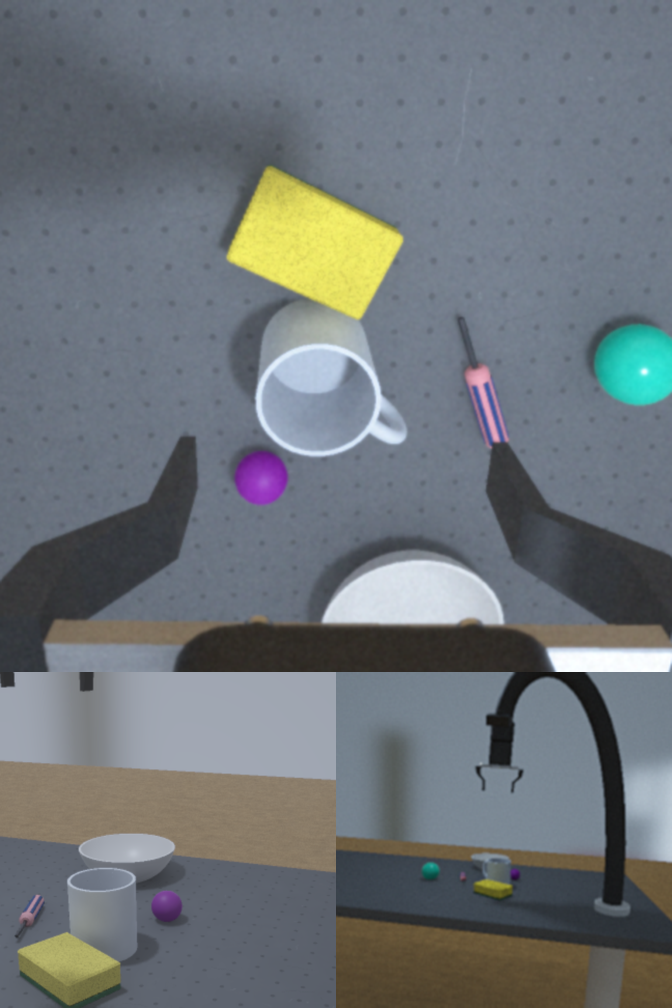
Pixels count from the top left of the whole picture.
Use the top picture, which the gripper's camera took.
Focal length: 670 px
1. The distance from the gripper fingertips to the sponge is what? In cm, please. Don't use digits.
Twenty-seven centimetres
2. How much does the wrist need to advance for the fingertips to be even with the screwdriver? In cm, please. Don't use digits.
Twenty-eight centimetres
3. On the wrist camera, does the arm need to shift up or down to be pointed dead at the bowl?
Down
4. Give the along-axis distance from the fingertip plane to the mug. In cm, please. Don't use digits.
Twenty-nine centimetres
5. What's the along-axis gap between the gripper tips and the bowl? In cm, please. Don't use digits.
Thirty centimetres
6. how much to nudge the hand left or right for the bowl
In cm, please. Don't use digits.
Seven centimetres to the right
